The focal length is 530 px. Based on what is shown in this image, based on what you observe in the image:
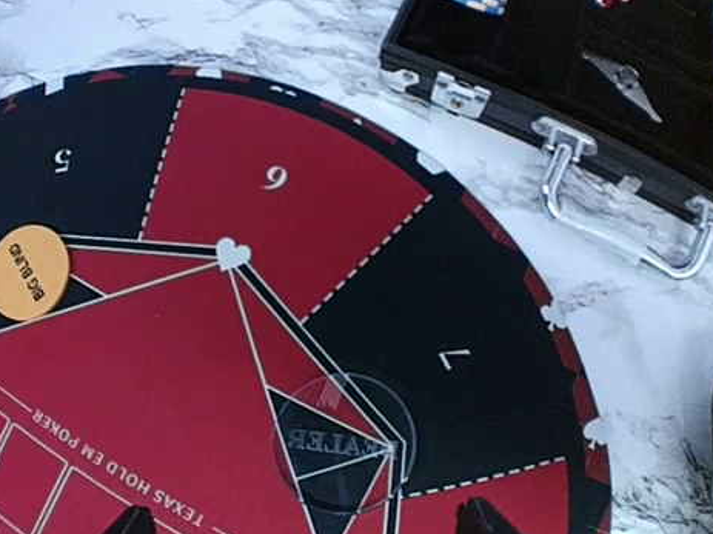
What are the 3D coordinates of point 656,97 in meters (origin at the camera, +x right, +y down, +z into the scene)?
(0.188, -0.103, 0.284)

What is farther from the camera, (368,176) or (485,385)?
(368,176)

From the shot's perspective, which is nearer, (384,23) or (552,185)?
(552,185)

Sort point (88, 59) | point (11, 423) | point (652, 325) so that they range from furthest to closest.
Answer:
1. point (88, 59)
2. point (652, 325)
3. point (11, 423)

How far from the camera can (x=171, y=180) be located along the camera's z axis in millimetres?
248

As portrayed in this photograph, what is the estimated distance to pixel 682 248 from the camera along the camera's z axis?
26.2cm

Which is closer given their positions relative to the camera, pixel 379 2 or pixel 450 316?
pixel 450 316

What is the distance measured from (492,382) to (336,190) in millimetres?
115

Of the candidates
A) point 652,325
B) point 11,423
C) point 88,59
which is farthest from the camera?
point 88,59

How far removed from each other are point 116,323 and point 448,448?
0.16 m

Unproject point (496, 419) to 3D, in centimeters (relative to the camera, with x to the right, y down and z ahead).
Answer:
(6.3, 6.8, 22.6)

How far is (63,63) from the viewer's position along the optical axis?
26.9 cm

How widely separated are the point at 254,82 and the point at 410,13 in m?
0.09

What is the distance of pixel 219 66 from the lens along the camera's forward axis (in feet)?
0.89

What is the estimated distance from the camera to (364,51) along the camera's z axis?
28.2 cm

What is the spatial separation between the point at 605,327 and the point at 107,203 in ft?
0.84

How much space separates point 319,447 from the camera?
21.2 centimetres

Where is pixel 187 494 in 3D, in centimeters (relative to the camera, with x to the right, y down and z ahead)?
(-7.1, 9.8, 20.6)

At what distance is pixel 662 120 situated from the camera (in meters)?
0.28

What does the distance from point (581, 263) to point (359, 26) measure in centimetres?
17.9

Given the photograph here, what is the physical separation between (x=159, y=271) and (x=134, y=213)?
3.4cm

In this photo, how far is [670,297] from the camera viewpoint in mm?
254

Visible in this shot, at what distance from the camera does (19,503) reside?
0.641 feet
